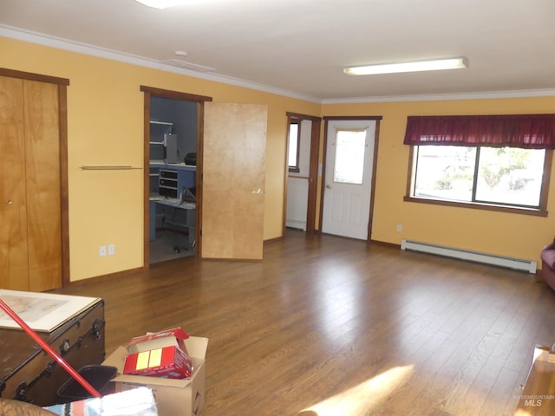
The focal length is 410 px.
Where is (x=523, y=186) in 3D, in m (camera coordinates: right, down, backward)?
(3.33, -0.29, -5.54)

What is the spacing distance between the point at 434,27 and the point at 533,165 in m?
3.42

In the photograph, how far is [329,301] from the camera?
13.4ft

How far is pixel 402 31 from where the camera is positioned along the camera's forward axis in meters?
3.10

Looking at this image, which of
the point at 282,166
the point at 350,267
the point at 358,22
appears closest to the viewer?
the point at 358,22

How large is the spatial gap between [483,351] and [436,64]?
2.65 metres

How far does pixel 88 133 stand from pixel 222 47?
5.26 ft

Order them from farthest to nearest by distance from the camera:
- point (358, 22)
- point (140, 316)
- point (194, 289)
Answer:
point (194, 289)
point (140, 316)
point (358, 22)

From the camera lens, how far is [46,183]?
3861mm

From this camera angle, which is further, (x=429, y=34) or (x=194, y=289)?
(x=194, y=289)

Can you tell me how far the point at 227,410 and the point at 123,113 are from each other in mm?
3279

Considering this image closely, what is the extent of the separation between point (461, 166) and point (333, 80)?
2386 mm

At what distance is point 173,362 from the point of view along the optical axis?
1.84 meters

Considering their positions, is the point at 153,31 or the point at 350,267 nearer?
the point at 153,31

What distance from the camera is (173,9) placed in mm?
2811

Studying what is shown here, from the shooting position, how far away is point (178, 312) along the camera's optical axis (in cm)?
362

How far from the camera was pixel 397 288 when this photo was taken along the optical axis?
4566mm

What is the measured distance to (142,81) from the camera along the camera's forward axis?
4.50 metres

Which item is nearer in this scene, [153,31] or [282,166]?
[153,31]

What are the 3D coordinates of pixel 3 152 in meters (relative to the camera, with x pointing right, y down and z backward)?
(-2.38, -0.48, -3.54)

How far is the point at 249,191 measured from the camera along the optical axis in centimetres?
534

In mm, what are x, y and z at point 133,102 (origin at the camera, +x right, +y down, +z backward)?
(-1568, -1144, -4438)

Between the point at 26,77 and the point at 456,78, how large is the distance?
14.6 feet
